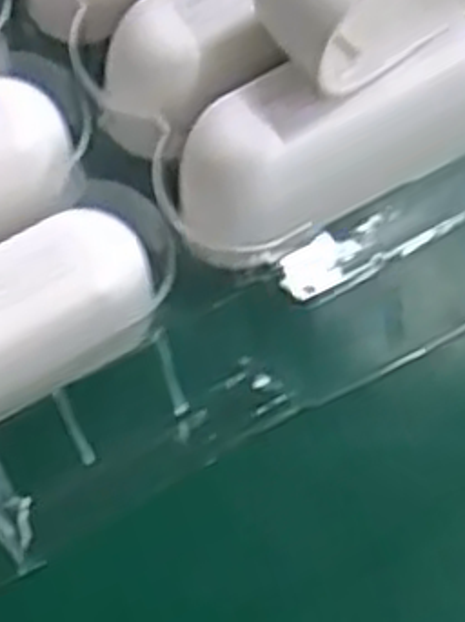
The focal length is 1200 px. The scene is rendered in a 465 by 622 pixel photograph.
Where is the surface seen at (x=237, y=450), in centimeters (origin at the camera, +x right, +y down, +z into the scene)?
(0.1, 2.6, 22.7)

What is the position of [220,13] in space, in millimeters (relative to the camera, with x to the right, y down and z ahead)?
(-3, -54, 231)

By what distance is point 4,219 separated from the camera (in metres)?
0.21

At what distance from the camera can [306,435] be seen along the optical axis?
9.05 inches

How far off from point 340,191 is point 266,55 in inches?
1.13

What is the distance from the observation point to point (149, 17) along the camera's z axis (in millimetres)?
230

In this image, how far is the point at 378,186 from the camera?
23.7cm

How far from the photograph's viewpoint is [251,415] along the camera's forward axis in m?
0.23

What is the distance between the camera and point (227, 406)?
0.23m

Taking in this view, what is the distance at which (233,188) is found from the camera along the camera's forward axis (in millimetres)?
221

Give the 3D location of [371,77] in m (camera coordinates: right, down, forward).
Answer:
(0.024, -0.041, 0.223)

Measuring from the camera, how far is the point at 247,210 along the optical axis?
0.22 m

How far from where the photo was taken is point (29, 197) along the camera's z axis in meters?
0.22

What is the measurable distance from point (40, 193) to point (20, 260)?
14 millimetres
